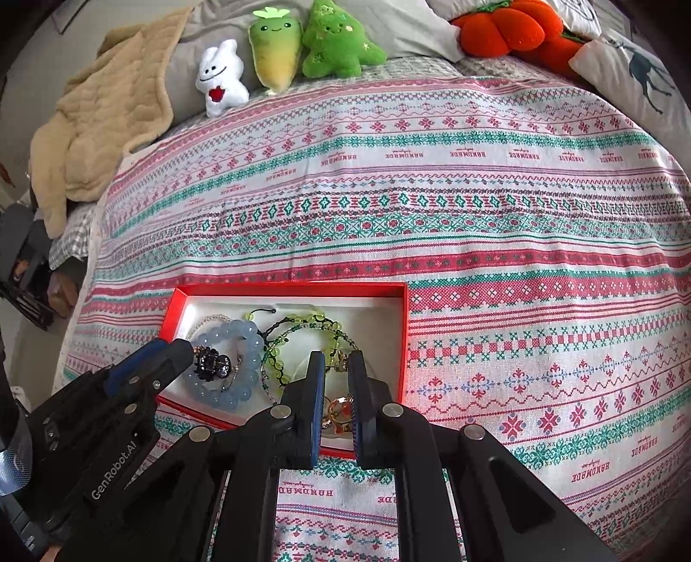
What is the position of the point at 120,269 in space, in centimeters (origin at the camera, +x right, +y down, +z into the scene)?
(-38.1, -4.0, 34.7)

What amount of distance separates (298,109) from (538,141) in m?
0.35

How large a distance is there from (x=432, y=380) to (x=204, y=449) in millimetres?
163

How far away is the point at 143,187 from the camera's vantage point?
0.42 m

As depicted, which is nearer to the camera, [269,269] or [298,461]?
[298,461]

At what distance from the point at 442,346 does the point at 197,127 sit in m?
0.56

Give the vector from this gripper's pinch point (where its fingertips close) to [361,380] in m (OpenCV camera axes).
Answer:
(0.007, -0.003, -0.032)

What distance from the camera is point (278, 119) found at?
0.34 meters

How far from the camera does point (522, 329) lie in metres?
0.17

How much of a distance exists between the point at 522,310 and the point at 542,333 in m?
0.03

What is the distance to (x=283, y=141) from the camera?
1.071 feet

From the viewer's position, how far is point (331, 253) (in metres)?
0.24

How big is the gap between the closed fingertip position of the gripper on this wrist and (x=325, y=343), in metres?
0.04

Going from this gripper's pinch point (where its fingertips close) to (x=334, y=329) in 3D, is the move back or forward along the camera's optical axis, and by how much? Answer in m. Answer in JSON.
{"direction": "forward", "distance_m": 0.043}

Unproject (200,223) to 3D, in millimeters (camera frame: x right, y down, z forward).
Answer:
(-177, -88, 301)

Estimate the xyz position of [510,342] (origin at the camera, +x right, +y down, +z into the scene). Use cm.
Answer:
(13.1, 3.8, 17.0)

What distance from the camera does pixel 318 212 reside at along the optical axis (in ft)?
0.84

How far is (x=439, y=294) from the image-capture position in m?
0.21

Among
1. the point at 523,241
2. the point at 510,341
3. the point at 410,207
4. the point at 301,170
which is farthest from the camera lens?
the point at 301,170

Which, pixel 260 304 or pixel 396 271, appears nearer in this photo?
pixel 260 304

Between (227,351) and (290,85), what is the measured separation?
50.1 cm

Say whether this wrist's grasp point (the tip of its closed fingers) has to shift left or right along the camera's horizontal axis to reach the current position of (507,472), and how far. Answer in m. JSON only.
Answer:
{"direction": "right", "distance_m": 0.045}

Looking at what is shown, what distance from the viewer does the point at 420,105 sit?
11.16 inches

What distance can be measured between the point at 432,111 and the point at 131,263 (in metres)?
0.50

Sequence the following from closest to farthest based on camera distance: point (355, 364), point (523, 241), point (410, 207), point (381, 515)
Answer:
point (355, 364) < point (381, 515) < point (523, 241) < point (410, 207)

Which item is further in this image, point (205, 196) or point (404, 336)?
point (205, 196)

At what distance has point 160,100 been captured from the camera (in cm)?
46.6
